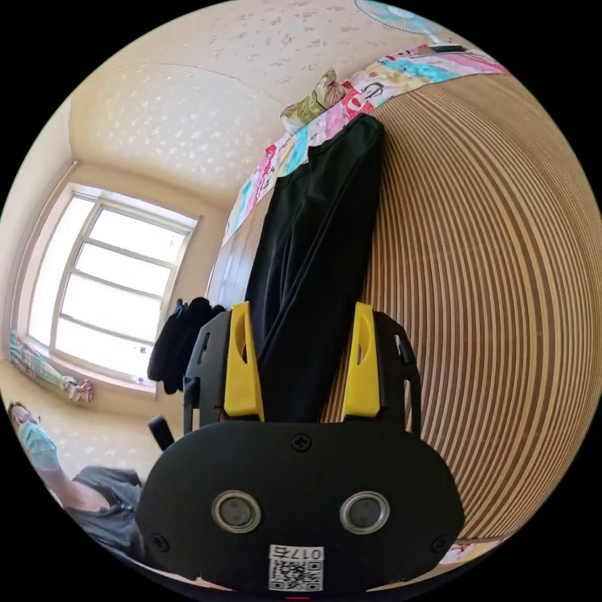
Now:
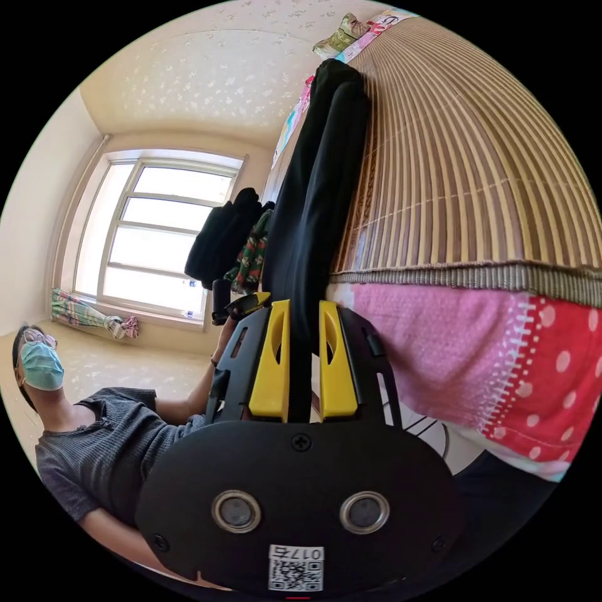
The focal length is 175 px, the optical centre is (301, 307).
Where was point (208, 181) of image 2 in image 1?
[161, 237]
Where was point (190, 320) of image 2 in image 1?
[142, 387]
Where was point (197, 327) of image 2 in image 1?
[149, 394]
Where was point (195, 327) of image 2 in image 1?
[147, 395]
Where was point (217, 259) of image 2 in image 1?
[176, 368]
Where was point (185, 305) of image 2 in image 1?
[136, 371]
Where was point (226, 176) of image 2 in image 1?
[180, 233]
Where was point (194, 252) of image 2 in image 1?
[153, 360]
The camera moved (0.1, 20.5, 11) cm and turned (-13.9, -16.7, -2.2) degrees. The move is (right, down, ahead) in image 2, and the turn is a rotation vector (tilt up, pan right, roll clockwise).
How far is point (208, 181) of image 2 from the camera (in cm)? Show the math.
Match in image 1: (161, 237)
Lens distortion: too large to triangulate
Depth by eye ≈ 139.8 cm
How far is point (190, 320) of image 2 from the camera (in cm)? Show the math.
Match in image 1: (142, 387)
Lens distortion: too large to triangulate
Depth by eye ≈ 141.3 cm
